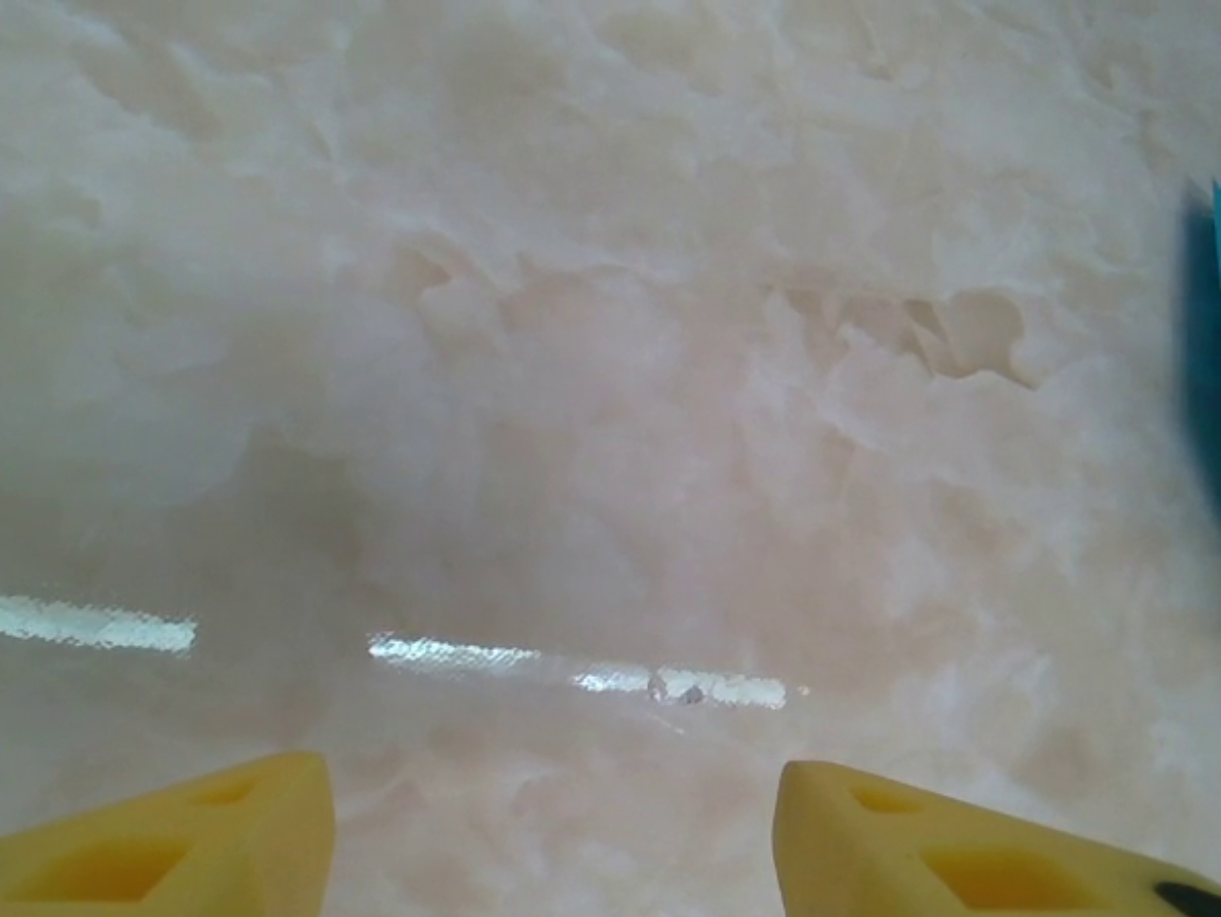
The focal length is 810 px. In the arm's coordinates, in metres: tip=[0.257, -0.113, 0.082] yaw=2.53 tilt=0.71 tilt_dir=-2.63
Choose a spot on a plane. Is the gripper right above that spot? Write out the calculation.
Plane: at (1207, 350)
Spot straight below the gripper: (428, 730)
Error right in the image ~ 0.236 m
Error up in the image ~ 0.107 m
Image right, in the arm's axes = (cos(yaw), sin(yaw)) = (cos(2.53), sin(2.53)) = (-0.819, 0.574)
Image up, in the arm's axes = (-sin(yaw), cos(yaw)) = (-0.574, -0.819)
Move = error right * image right + error up * image up = 0.236 * (-0.819, 0.574) + 0.107 * (-0.574, -0.819) = (-0.255, 0.048) m
New position = tip + move = (0.257, -0.113) + (-0.255, 0.048) = (0.002, -0.065) m
Length of the move = sqrt((-0.255)**2 + 0.048**2) = 0.259 m
Lined up (within 0.02 m)? 0.259 >= 0.02, so no
